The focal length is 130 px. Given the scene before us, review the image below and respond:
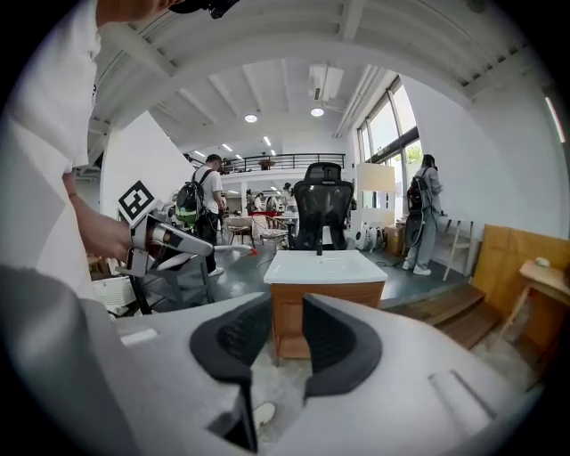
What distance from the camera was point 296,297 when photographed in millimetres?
599

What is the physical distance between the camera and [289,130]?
16.947ft

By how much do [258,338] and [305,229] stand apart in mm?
1114

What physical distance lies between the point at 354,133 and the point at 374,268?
20.153 feet

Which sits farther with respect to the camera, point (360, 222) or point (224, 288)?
point (360, 222)

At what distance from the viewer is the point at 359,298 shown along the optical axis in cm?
56.9

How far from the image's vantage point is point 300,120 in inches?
194.97

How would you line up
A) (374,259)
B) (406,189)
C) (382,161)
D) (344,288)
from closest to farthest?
(344,288), (374,259), (406,189), (382,161)

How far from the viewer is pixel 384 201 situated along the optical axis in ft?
9.441

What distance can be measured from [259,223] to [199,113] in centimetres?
607.3

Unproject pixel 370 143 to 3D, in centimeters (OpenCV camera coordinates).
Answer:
(298.0, -296.3, 387.3)

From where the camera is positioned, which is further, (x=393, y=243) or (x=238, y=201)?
(x=238, y=201)

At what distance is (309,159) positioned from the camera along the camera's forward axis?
5.858 metres

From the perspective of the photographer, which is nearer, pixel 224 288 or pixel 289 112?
pixel 224 288

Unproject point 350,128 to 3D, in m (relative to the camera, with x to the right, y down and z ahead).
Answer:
(2.711, -4.211, 4.680)

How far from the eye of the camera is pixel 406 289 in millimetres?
1082

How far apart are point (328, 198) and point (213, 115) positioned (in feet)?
22.356

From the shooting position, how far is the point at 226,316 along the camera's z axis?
0.066 m

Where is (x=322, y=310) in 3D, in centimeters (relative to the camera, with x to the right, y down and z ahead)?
(2.3, 5.4, 7.8)

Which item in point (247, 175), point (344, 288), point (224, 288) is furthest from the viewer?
point (247, 175)

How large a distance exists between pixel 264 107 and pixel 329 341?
22.193 ft

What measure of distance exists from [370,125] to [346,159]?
6.310 feet

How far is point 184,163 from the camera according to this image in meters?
3.520
